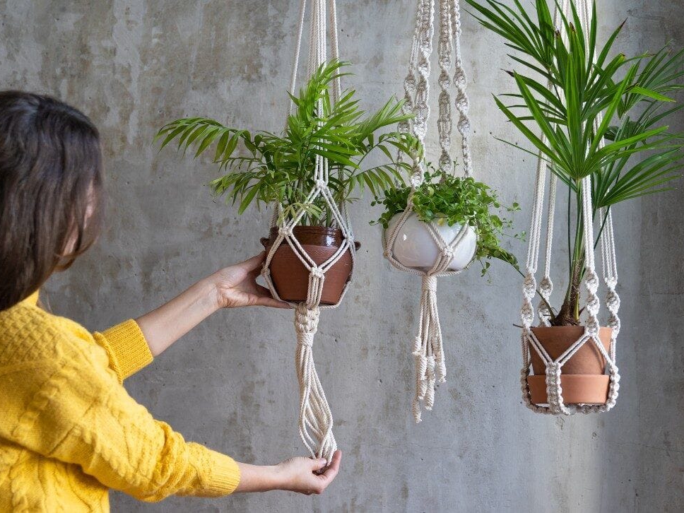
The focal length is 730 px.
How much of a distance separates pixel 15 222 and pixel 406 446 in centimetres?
153

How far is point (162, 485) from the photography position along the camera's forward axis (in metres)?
1.23

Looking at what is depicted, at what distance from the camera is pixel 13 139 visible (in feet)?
3.56

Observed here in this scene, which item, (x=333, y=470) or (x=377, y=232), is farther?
(x=377, y=232)

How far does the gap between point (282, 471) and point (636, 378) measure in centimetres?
138

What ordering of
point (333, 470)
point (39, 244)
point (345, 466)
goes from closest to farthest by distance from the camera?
1. point (39, 244)
2. point (333, 470)
3. point (345, 466)

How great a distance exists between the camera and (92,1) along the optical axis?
7.53 feet

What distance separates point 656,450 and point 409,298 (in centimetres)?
91

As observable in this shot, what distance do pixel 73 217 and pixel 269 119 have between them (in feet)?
4.06

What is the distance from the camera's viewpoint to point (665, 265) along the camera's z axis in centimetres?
239

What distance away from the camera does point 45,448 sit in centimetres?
111

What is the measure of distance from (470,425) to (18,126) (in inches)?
65.8

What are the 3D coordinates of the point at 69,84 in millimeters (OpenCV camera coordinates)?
(-858, -542, 2264)

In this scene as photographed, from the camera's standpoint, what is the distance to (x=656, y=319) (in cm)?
237

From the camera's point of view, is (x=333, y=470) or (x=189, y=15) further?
(x=189, y=15)

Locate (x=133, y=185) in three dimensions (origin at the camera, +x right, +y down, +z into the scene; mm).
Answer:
(-659, -224, 2276)

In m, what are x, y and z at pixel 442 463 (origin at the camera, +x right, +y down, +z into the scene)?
(0.31, 0.64, 2.29)

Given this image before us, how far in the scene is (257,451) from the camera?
223cm

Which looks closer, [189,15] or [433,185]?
[433,185]

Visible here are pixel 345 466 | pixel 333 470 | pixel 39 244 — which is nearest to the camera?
pixel 39 244

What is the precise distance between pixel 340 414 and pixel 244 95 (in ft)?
3.43

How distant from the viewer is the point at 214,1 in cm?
232

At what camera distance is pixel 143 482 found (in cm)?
120
